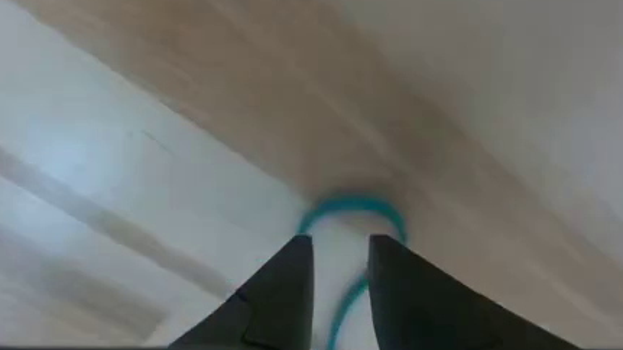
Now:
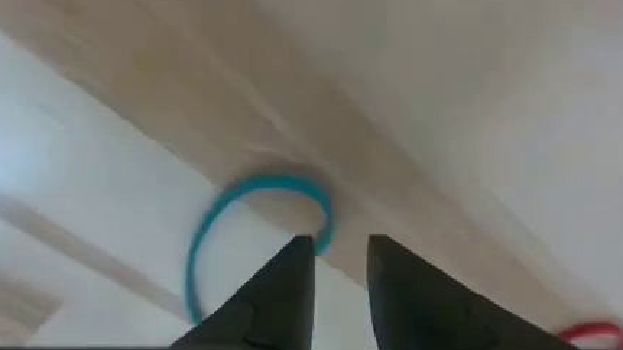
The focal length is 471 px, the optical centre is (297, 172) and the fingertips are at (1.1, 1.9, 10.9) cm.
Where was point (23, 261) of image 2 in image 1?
[128, 272]
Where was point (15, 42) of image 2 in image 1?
[125, 79]
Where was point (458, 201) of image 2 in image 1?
[557, 209]
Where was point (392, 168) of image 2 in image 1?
[484, 178]
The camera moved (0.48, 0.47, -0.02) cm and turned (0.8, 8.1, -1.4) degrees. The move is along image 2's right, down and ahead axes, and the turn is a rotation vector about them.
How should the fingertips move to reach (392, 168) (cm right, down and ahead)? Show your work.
Match in image 1: (484, 178)
Lens distortion: small
With the camera's turn undone = (484, 178) rotated by (-0.8, -8.1, 1.4) degrees = (410, 188)
Disparity in y = 188 - 168 = 20 px
Pixels from centre = 188 - 172 = 16 px
Depth = (focal length · move down - pixels from centre · move ahead) / disparity = (471 · 0.47 - 16 · (-0.02)) / 20 = (221.37 - (-0.32)) / 20 = 221.69 / 20 = 11.1 cm
Right of the camera = (x - centre x) · depth / focal length = (392 - 297) · 11.1 / 471 = 2.2 cm
Down from the camera = (y - centre y) · depth / focal length = (168 - 172) · 11.1 / 471 = -0.1 cm
From the fingertips = (right, down, depth) - fingertips = (2.2, -0.1, 11.1) - (1.1, 1.9, 10.9) = (1.1, -2.0, 0.2) cm
Between the fingers? maybe
